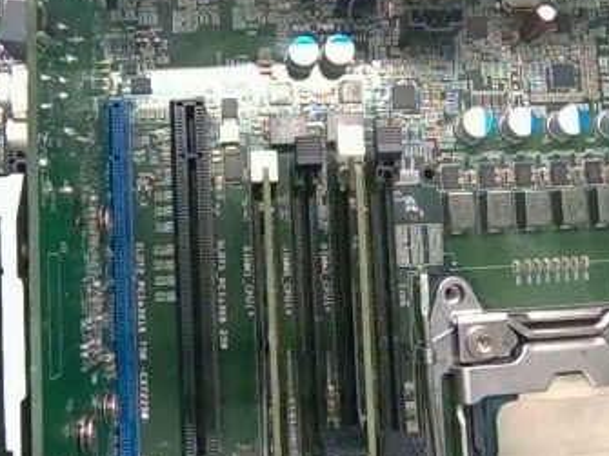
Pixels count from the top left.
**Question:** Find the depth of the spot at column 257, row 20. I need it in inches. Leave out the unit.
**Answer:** 7.6

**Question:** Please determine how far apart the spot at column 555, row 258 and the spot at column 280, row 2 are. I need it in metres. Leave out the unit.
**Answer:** 0.102

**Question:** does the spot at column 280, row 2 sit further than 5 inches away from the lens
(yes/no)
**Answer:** yes

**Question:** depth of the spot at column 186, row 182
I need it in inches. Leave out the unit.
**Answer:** 7.2

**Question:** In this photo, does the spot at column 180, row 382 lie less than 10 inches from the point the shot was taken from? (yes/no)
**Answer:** yes

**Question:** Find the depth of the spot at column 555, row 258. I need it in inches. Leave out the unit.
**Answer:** 7.7

